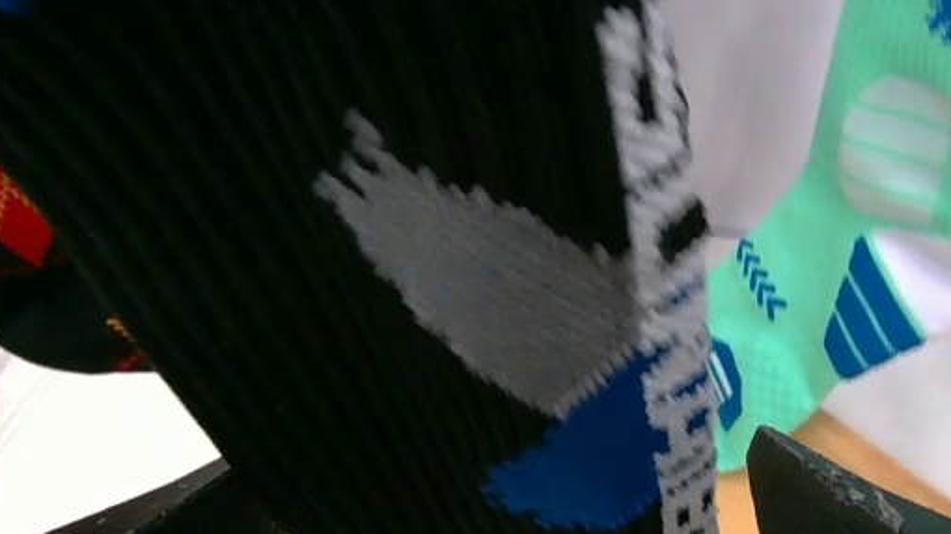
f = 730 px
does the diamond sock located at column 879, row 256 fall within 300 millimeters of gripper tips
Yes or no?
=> yes
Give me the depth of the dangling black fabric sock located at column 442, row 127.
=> around 68 millimeters
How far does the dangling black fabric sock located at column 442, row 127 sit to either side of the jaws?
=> 5 millimeters to the left
